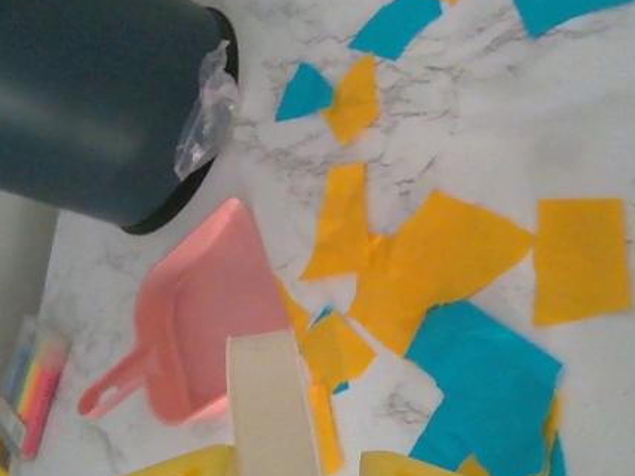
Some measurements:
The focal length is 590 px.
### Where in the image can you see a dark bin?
(0, 52)

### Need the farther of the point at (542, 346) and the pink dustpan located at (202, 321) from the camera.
Looking at the point at (542, 346) and the pink dustpan located at (202, 321), the one further back is the pink dustpan located at (202, 321).

